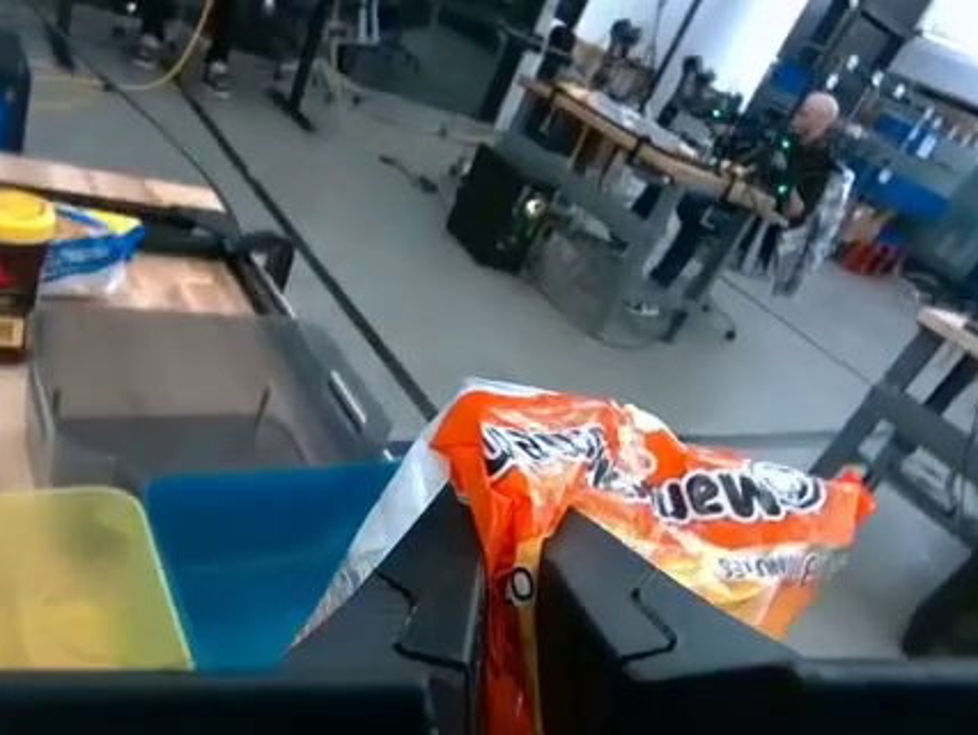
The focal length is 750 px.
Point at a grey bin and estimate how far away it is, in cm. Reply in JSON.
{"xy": [171, 391], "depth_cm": 51.1}
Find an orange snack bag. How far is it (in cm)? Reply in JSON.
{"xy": [742, 524], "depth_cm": 11.6}
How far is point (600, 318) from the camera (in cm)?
362.5
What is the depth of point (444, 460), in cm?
10.2
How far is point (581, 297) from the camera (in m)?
3.791
